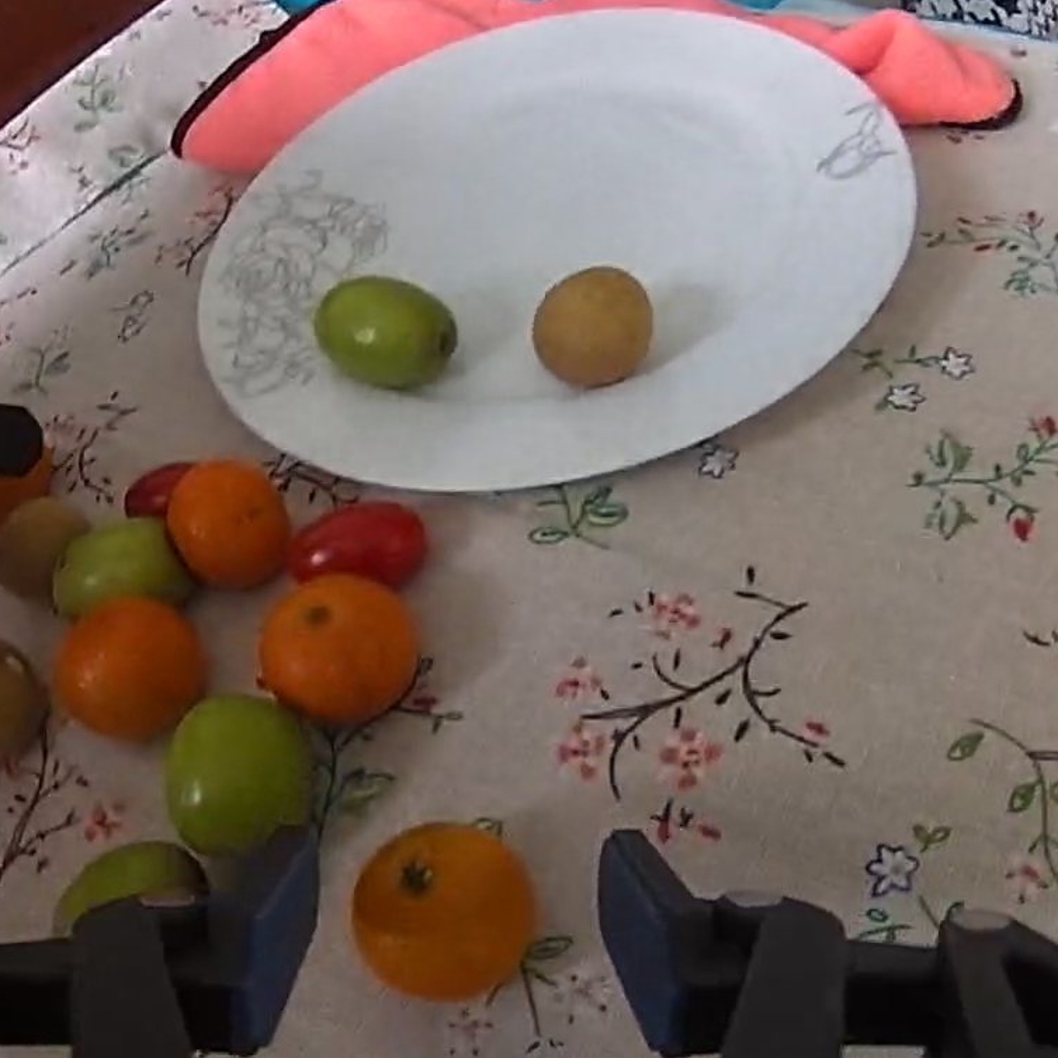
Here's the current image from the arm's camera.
Question: Which way should the white plate at pixel (713, 159) slide to reach the farther side edge of the photo, left or right?
Answer: Left

Question: Numbering them 1 and 2 from the left in this photo, which gets number 1, the green fruit at pixel (384, 330) or the yellowish fruit at pixel (595, 318)?
Answer: The green fruit

